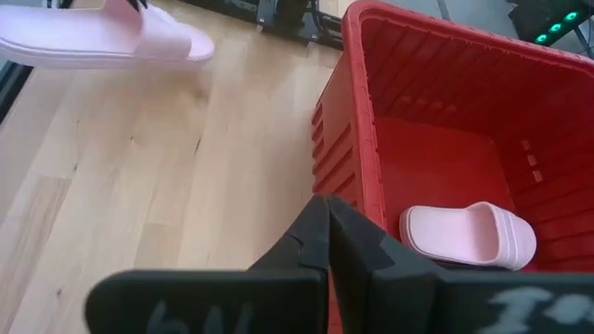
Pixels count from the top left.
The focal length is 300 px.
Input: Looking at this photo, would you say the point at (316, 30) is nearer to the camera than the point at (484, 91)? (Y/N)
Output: N
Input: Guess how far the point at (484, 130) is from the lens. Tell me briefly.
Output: The distance between the lens and the point at (484, 130) is 61.1 cm.
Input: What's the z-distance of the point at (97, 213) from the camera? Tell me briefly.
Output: From the lens, the point at (97, 213) is about 36.3 cm away.
